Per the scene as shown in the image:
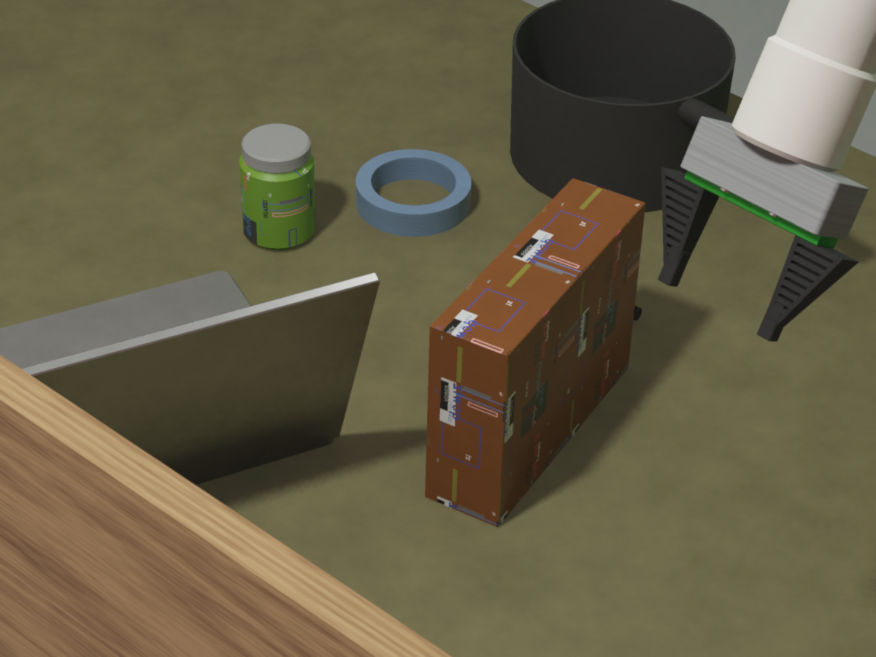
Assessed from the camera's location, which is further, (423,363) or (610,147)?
(610,147)

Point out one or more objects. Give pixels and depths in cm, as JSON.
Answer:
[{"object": "pot", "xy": [614, 71], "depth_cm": 196.4}]

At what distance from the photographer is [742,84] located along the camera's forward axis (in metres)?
3.315

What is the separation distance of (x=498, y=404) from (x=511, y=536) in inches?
4.69

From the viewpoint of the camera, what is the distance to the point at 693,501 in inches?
60.66

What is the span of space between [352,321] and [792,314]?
0.424 meters

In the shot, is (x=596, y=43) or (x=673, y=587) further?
(x=596, y=43)

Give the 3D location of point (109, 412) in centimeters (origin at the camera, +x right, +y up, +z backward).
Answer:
(-22.4, -5.7, -139.5)

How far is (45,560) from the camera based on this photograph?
37.26 inches

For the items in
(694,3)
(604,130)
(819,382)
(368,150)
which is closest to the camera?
(819,382)

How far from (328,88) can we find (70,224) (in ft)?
1.049

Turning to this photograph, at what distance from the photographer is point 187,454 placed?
4.905 feet

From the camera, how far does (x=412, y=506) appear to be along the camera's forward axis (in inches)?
60.19

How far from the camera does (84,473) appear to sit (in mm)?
881

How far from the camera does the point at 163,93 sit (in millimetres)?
1974

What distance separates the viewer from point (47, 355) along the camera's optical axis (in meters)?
1.638

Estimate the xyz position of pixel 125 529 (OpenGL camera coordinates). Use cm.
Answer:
(-13.4, -8.6, -87.9)

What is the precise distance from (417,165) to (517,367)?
46.5cm
